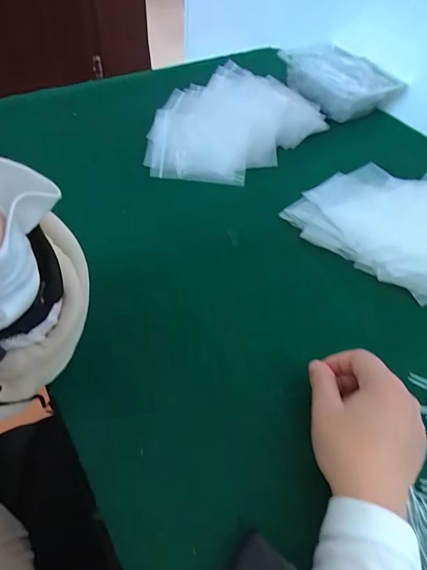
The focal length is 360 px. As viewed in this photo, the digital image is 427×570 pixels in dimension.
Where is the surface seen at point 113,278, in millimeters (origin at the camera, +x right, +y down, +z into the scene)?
(-159, -11, 574)

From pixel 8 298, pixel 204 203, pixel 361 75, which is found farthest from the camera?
pixel 361 75

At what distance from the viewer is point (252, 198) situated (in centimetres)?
47.5

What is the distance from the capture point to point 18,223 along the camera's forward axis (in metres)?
0.163

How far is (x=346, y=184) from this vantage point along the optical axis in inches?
18.01

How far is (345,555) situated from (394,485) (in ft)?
0.177

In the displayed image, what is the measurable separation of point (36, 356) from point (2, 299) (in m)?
0.071

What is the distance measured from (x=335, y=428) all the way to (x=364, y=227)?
0.807 ft

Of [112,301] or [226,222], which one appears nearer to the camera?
[226,222]

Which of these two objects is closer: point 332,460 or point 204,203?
point 332,460

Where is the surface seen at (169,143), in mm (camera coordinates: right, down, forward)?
(-58, -184, 469)

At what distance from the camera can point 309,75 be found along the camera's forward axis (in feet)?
1.855

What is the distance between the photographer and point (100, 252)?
590 mm

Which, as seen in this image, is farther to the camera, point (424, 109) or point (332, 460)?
point (424, 109)

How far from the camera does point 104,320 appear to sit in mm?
597

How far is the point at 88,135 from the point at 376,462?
56.7cm

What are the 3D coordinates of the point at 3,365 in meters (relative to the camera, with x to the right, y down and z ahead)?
(-0.117, 0.045, 0.200)

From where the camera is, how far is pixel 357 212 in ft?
1.379

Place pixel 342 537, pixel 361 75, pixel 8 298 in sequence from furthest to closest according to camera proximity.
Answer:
pixel 361 75 > pixel 342 537 > pixel 8 298

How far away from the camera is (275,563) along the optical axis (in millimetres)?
194

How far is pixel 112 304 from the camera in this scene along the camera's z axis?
591mm

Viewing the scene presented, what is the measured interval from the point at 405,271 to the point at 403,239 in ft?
0.131

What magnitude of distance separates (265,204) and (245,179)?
4.4 cm
